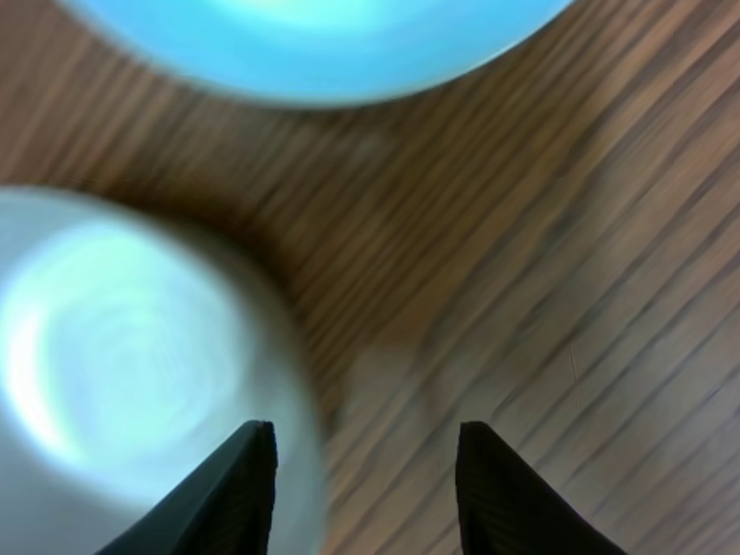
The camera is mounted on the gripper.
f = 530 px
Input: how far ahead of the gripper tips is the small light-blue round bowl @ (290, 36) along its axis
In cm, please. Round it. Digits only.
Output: 7
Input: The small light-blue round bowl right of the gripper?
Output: No.
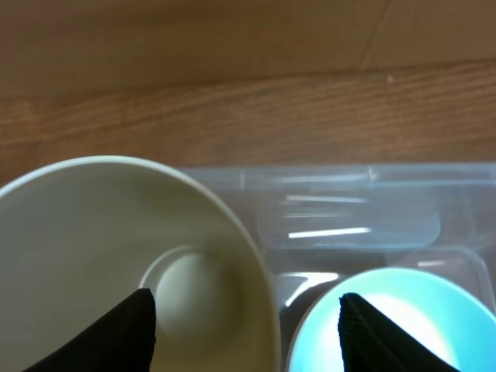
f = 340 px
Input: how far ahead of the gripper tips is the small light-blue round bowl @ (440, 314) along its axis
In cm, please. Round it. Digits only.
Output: 7
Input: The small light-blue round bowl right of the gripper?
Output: Yes.
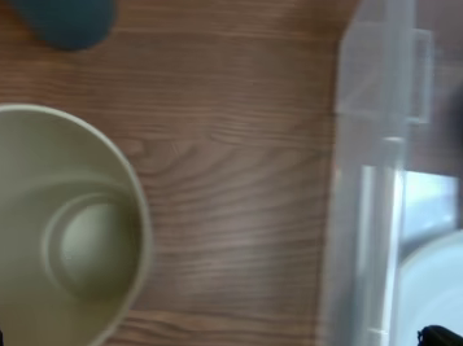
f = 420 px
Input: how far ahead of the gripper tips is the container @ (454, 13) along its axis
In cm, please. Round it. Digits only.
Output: 25
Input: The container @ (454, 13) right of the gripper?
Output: Yes.
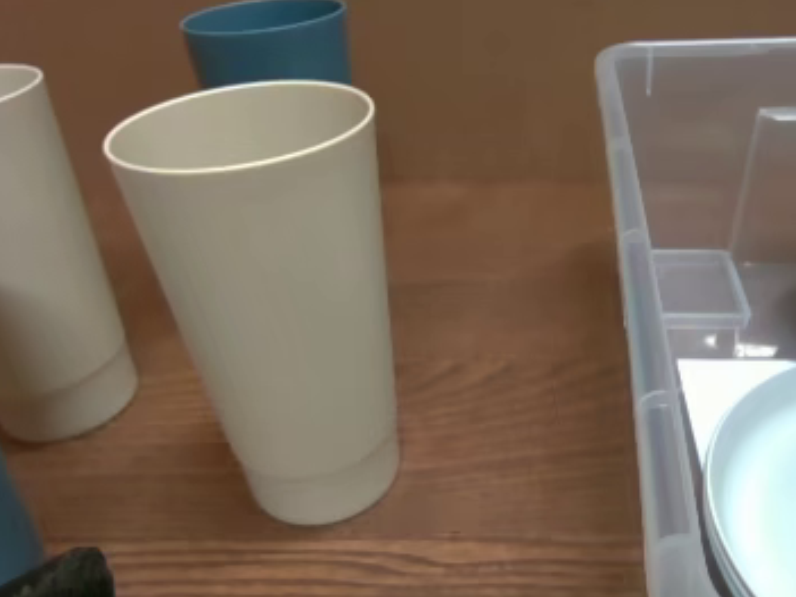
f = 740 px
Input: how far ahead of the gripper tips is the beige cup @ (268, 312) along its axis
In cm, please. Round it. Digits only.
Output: 15
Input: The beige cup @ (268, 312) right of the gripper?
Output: No.
